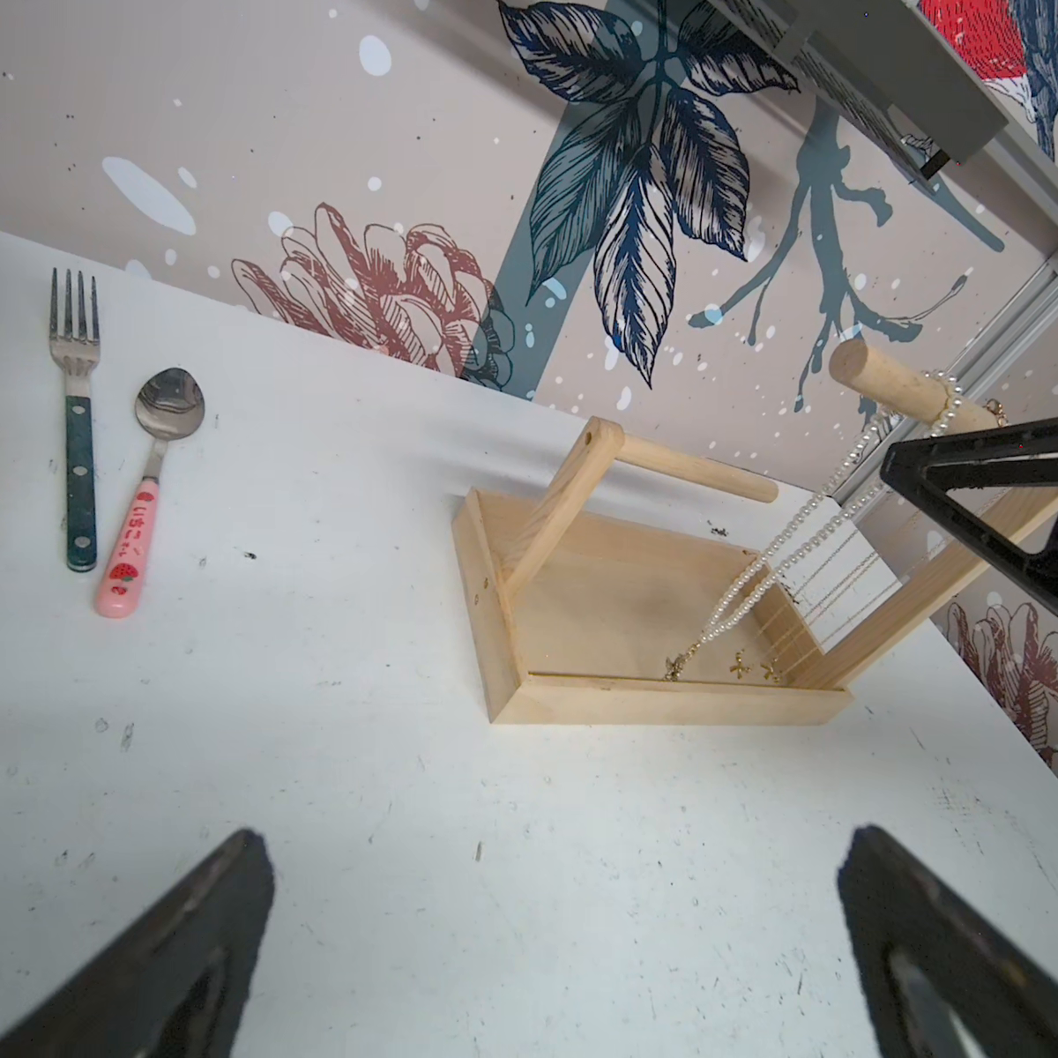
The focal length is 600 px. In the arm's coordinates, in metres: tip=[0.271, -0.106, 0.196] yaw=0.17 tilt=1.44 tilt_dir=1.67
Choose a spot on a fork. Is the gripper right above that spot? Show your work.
Fork: at (72, 343)
Spot straight below the gripper: below the picture
Gap right in the picture ≈ -0.249 m
Gap up in the picture ≈ 0.316 m
Picture right, in the arm's axes = (cos(yaw), sin(yaw)) = (cos(0.17), sin(0.17)) = (0.986, 0.169)
Picture up, in the arm's axes = (-sin(yaw), cos(yaw)) = (-0.169, 0.986)
Move = gap right · picture right + gap up · picture up = -0.249 · (0.986, 0.169) + 0.316 · (-0.169, 0.986) = (-0.299, 0.269) m
Target = tip + move = (0.271, -0.106) + (-0.299, 0.269) = (-0.028, 0.163) m
Length of the move = √((-0.299)² + 0.269²) = 0.402 m
Lined up (within 0.02 m)? 0.402 ≥ 0.02, so no
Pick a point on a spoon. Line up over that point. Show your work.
Spoon: at (172, 402)
Spot straight below the gripper: below the picture
Gap right in the picture ≈ -0.177 m
Gap up in the picture ≈ 0.287 m
Picture right, in the arm's axes = (cos(yaw), sin(yaw)) = (cos(0.17), sin(0.17)) = (0.986, 0.169)
Picture up, in the arm's axes = (-sin(yaw), cos(yaw)) = (-0.169, 0.986)
Move = gap right · picture right + gap up · picture up = -0.177 · (0.986, 0.169) + 0.287 · (-0.169, 0.986) = (-0.223, 0.253) m
Target = tip + move = (0.271, -0.106) + (-0.223, 0.253) = (0.048, 0.147) m
Length of the move = √((-0.223)² + 0.253²) = 0.337 m
Lined up before moving (within 0.02 m)? 0.337 ≥ 0.02, so no
